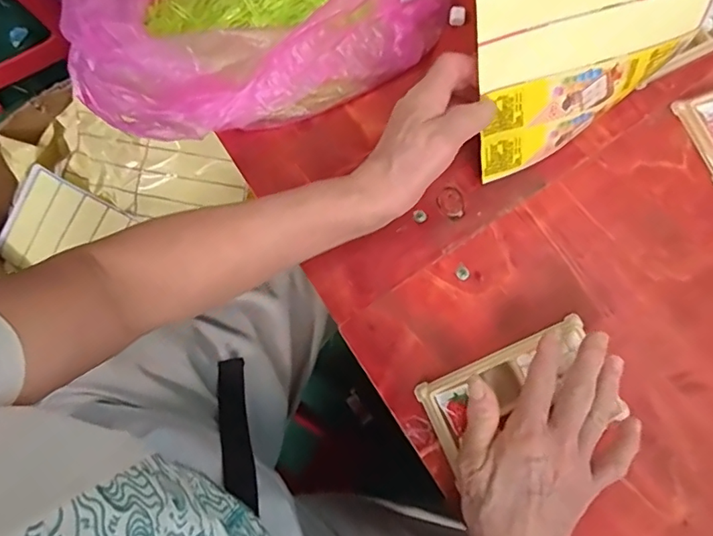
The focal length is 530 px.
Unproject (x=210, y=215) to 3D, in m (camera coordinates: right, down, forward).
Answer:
(-0.100, -0.038, 0.363)

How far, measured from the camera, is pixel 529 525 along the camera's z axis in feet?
1.17

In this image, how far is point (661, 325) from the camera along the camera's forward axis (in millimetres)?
426

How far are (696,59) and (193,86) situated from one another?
0.43m

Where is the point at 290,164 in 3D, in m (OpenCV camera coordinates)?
(-0.057, -0.090, 0.448)

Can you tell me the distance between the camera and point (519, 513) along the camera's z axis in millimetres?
354

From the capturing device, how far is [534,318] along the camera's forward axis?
42.6 cm

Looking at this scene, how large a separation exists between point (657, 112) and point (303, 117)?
1.009ft

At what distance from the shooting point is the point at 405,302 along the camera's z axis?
431 mm

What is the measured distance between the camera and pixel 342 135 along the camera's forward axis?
45.0 centimetres

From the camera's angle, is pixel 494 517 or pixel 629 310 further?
pixel 629 310

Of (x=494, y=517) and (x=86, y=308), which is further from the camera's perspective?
(x=494, y=517)

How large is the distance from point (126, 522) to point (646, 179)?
0.44 meters

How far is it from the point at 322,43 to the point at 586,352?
31.0cm

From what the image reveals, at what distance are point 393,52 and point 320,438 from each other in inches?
32.26

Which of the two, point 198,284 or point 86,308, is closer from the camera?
point 86,308

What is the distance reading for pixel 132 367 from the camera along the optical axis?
0.51m

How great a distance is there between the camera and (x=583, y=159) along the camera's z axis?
444 millimetres

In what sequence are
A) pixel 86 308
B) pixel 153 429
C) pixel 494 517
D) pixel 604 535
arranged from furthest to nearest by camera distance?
pixel 153 429 > pixel 604 535 > pixel 494 517 > pixel 86 308

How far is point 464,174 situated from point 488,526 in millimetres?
256

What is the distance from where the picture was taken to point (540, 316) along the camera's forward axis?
0.43 meters

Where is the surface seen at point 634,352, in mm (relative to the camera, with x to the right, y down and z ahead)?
(214, 63, 421)

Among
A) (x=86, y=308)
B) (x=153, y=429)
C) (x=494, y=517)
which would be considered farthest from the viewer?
(x=153, y=429)
